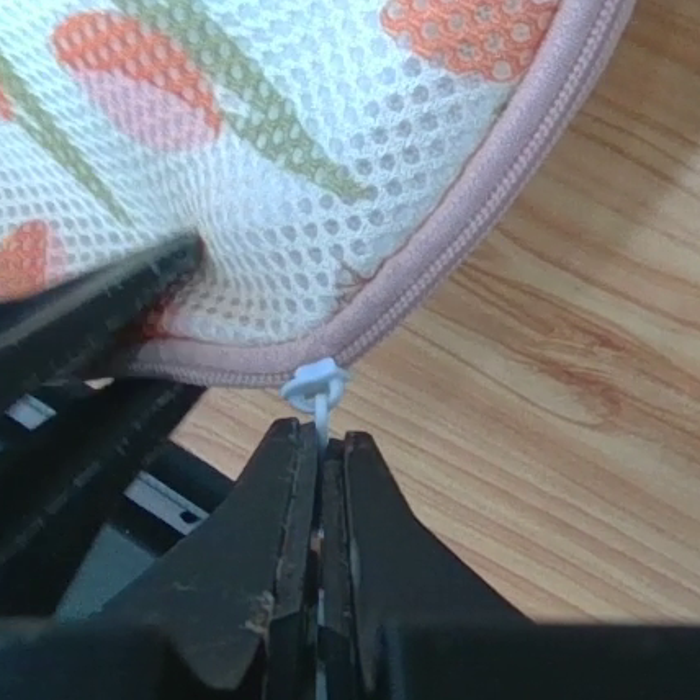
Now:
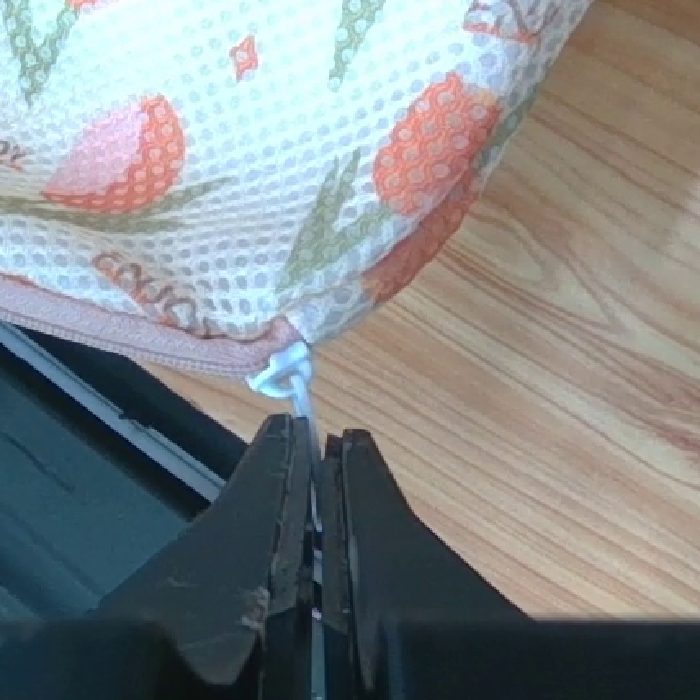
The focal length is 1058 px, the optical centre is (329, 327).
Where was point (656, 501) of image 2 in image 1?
[542, 440]
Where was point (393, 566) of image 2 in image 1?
on the gripper
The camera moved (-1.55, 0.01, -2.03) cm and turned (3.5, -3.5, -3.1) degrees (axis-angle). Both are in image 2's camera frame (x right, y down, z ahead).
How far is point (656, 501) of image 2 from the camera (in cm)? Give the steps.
Same point in image 1: (542, 440)
Lens distortion: small
Corrected for the turn = (542, 440) rotated by (-3.5, 3.5, 3.1) degrees = (604, 521)
Parallax in x = 604 - 656 = -52 px
Pixels from centre = 604 - 329 = 275 px
Depth = (focal length × move right - pixels from centre × move ahead) / parallax = (1058 × (-1.55) - 275 × (-2.03)) / (-52) = (-1639.9 - (-558.25)) / (-52) = -1081.65 / (-52) = 20.8 cm
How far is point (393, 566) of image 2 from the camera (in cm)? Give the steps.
Same point in image 1: it moves with the camera, so can't triangulate
Estimated depth ≈ 9.0 cm
